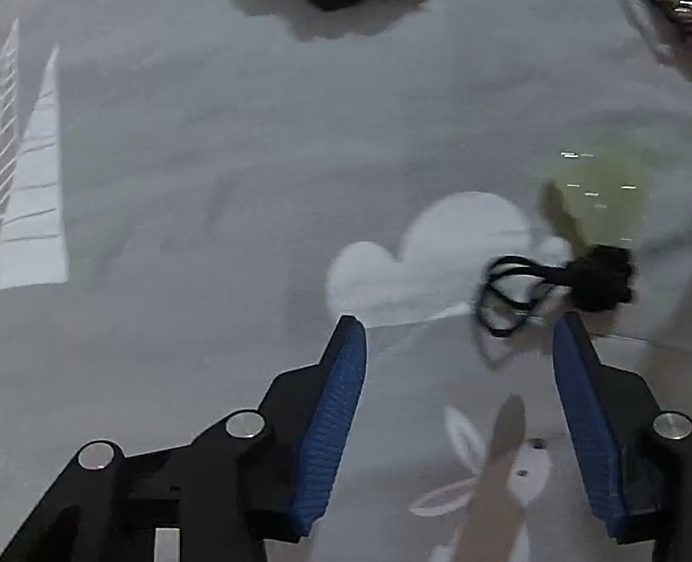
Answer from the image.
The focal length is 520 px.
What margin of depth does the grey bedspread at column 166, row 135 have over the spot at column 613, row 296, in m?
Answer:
approx. 0.023 m
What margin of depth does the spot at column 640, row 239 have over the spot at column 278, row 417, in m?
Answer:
approx. 0.051 m
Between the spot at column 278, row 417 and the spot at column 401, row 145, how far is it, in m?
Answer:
approx. 0.090 m
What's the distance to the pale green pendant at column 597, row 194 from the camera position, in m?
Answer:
approx. 0.141 m
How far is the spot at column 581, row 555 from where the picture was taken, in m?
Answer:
approx. 0.141 m
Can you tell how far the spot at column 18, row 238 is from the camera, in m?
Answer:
approx. 0.153 m
